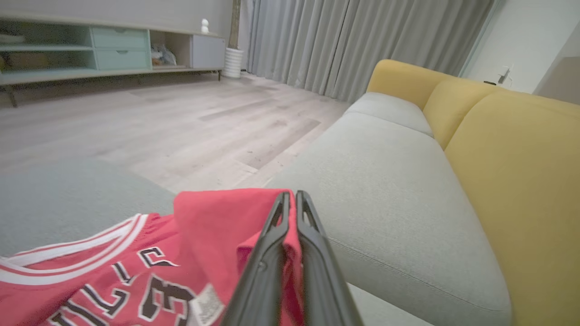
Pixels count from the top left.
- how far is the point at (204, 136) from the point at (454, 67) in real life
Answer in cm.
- Approximately 300.5 cm.
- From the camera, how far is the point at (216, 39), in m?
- About 2.390 m.
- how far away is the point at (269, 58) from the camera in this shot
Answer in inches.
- It's roughly 134.1 in from the lens.
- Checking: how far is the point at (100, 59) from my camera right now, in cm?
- Estimated at 154.8 cm.
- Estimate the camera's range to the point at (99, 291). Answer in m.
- 0.217 m.
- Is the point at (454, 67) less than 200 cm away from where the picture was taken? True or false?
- False.
